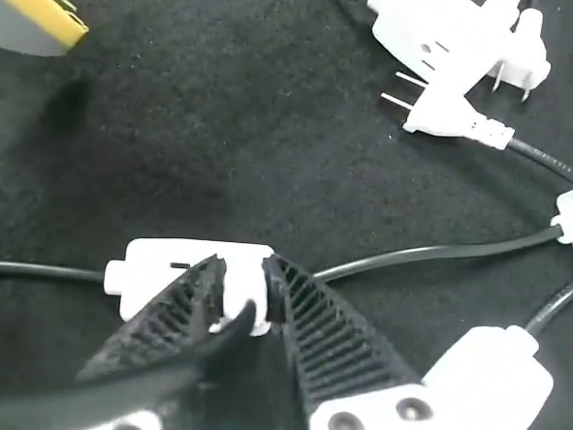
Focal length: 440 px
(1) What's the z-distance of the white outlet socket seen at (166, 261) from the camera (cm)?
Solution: I'd say 15.3 cm.
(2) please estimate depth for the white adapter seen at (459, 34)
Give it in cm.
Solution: Approximately 17.6 cm.
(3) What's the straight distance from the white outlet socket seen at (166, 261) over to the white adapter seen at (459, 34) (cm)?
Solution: They're about 14.3 cm apart.
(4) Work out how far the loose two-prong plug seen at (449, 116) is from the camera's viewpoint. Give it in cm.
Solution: Roughly 17.3 cm from the viewpoint.
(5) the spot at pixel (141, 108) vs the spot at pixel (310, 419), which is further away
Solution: I'd go with the spot at pixel (141, 108).
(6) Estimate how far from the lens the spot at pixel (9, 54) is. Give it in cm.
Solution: It's roughly 17.2 cm from the lens.
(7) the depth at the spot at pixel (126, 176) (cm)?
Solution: 16.8 cm from the camera.
